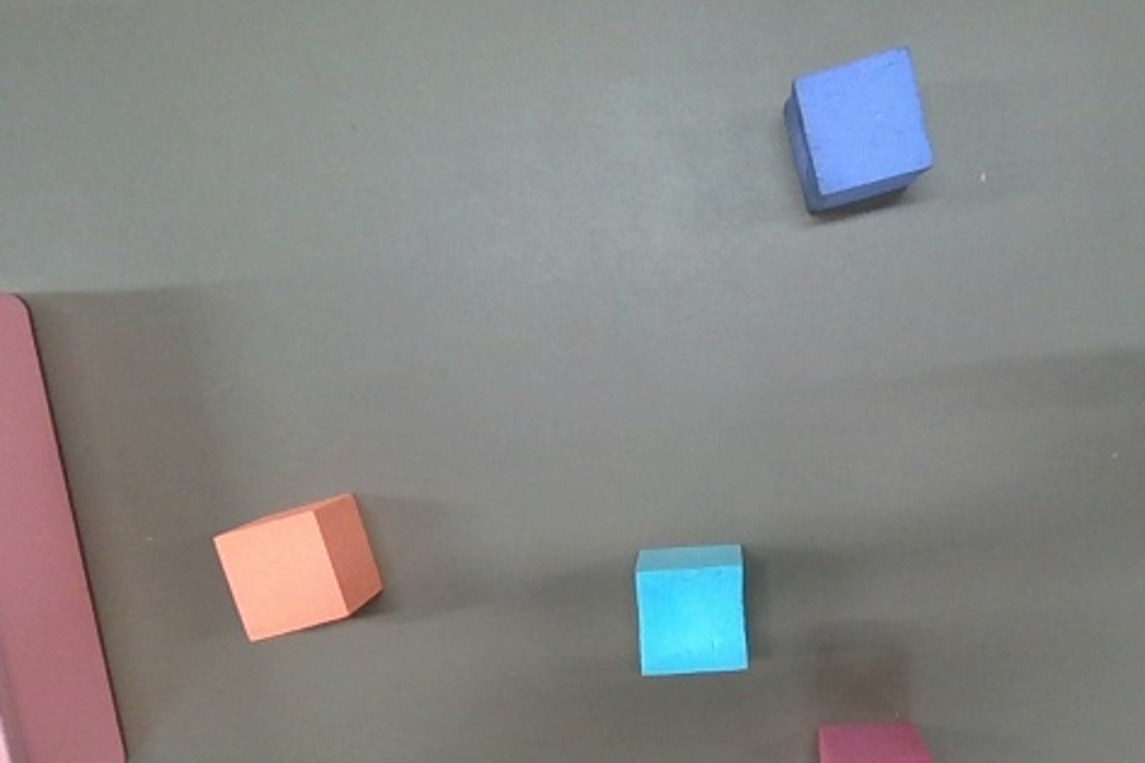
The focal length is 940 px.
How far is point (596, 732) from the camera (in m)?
0.591
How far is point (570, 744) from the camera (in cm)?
59.3
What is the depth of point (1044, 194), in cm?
52.7
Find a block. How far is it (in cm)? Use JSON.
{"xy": [853, 117], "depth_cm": 46.3}
